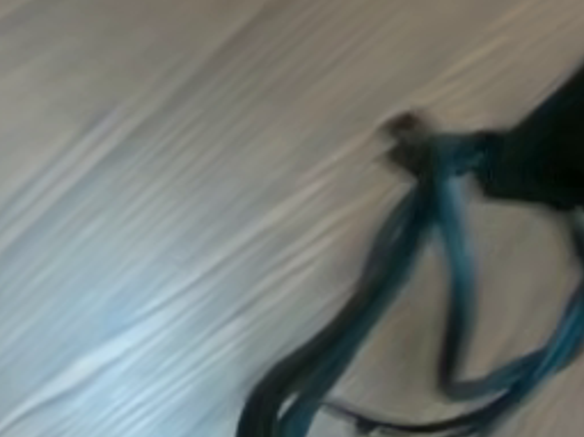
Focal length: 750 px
Estimate depth: the spot at pixel <51, 177>. Round it. -> 47cm.
Please give distance of the spot at pixel <498, 255> from the spot at pixel <296, 277>. Round it. -> About 15cm apart.
What's the depth of the spot at pixel <328, 191> in this frame? Round it. -> Close to 51cm.
Distance, the spot at pixel <392, 374> to the spot at pixel <51, 177>? Round it. -> Straight line: 25cm.
